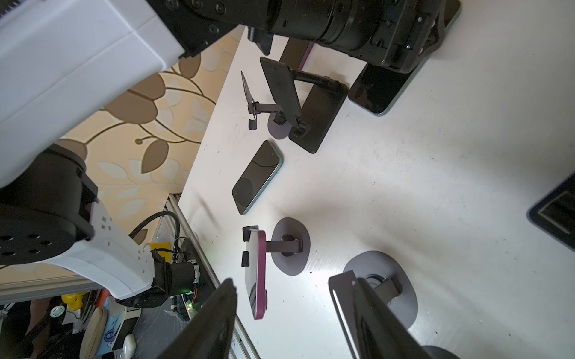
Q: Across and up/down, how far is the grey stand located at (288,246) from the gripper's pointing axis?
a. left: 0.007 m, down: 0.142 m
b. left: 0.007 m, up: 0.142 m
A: a
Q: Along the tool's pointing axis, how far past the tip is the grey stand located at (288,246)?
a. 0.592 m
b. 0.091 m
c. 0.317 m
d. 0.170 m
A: d
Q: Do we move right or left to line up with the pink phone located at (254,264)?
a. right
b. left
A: b
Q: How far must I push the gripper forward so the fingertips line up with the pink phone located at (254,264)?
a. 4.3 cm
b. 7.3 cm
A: b
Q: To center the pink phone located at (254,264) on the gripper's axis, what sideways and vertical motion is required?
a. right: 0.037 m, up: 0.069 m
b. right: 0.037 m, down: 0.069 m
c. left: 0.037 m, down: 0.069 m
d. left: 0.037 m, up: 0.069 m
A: c
